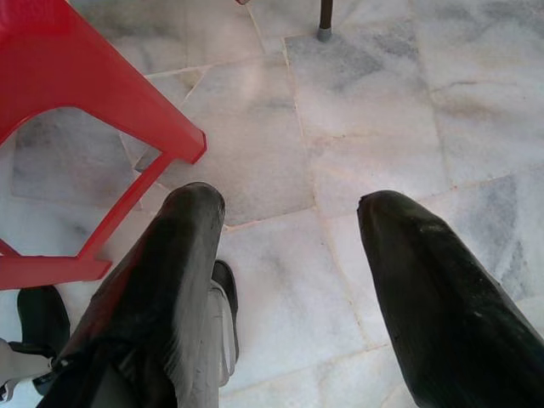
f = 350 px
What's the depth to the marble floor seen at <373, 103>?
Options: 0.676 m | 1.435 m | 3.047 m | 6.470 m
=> 0.676 m
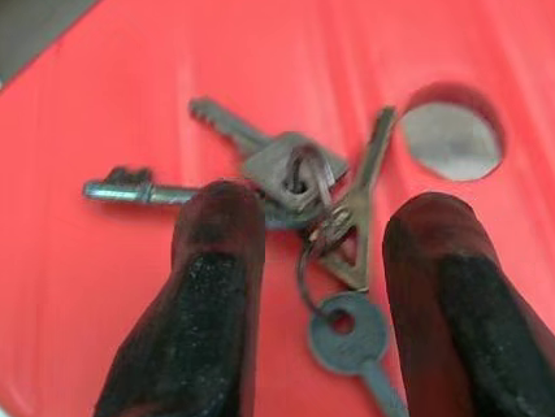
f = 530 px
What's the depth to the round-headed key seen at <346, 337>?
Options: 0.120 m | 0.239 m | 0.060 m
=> 0.120 m
